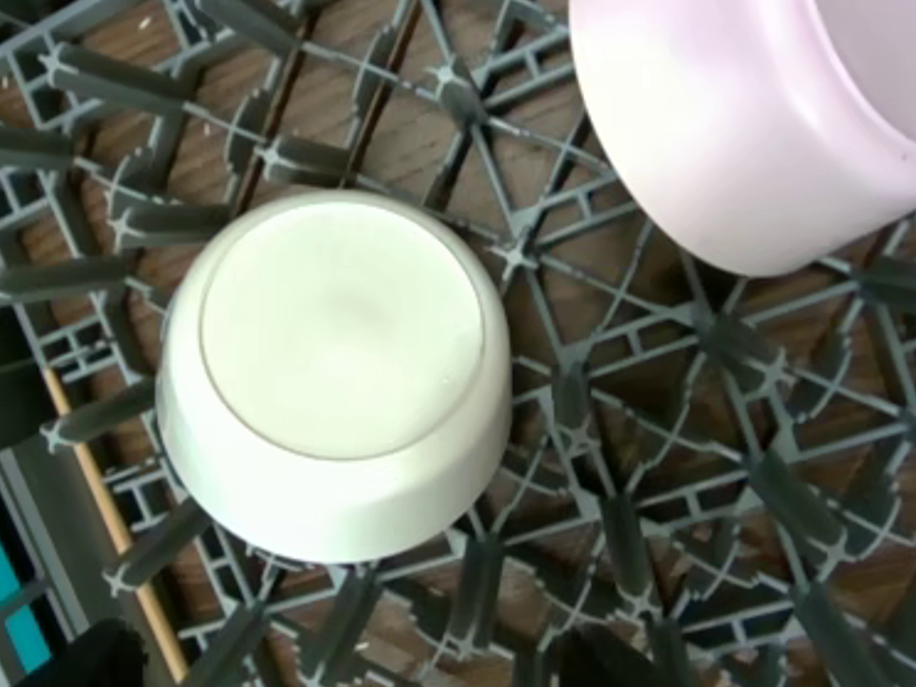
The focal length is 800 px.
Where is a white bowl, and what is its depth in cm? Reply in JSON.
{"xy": [336, 397], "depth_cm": 21.9}
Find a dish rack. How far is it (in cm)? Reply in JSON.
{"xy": [823, 459], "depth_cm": 28.3}
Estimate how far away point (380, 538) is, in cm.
23.5
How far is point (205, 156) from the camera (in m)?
0.323
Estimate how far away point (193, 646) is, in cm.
35.7
